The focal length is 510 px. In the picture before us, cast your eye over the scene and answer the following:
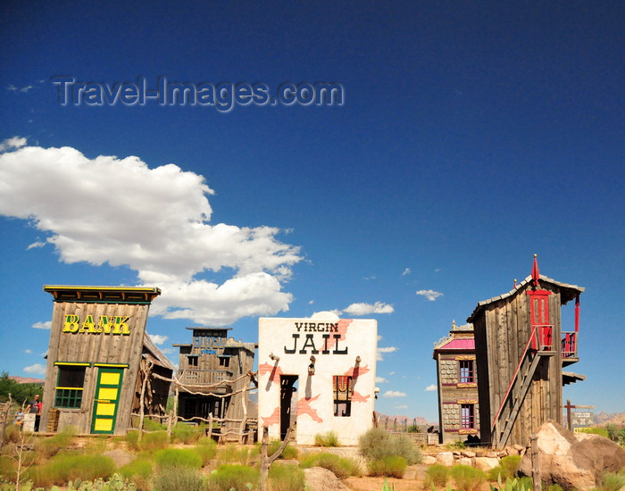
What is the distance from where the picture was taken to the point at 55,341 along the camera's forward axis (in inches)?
885

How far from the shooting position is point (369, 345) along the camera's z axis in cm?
1914

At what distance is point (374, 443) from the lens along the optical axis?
17.2 m

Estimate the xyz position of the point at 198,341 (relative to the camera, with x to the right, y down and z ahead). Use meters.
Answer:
(-9.04, 7.62, 40.22)

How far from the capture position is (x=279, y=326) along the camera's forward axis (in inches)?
771

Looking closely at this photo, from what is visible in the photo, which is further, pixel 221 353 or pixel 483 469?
pixel 221 353

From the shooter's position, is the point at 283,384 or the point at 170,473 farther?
the point at 283,384

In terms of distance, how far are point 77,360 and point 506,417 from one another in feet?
58.6

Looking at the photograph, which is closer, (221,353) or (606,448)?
(606,448)

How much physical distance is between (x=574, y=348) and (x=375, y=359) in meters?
7.52

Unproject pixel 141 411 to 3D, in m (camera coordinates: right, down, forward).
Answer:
(-7.16, 6.94, 21.23)

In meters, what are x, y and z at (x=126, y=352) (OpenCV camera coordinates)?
(-8.12, 4.66, 22.11)

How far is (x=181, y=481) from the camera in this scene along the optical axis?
11.3m

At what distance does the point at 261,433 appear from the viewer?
19.3 metres

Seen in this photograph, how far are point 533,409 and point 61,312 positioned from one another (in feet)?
65.7

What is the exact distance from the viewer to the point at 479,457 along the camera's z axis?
16609mm

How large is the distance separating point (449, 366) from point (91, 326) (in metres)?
21.6

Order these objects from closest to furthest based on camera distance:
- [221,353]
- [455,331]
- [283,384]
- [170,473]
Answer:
[170,473], [283,384], [455,331], [221,353]

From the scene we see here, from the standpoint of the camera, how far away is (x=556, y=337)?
1880cm

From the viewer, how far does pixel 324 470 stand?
1425cm

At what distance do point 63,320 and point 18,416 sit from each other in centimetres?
484

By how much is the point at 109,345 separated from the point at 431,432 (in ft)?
79.4

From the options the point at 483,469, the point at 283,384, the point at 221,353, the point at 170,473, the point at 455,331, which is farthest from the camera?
the point at 221,353
